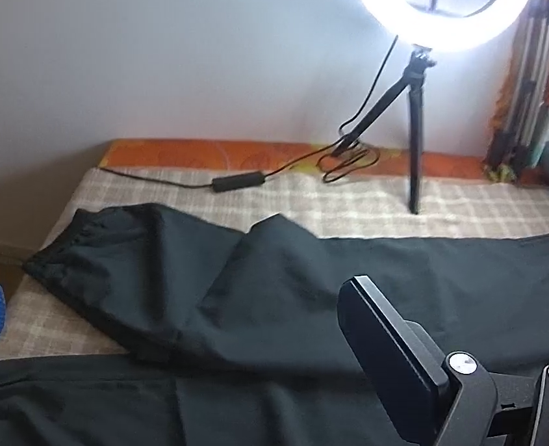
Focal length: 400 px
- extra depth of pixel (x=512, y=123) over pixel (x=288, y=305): 0.184 m
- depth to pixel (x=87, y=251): 0.394 m
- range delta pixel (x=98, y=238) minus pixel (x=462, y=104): -0.175 m
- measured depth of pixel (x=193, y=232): 0.442 m
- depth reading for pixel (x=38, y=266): 0.376 m
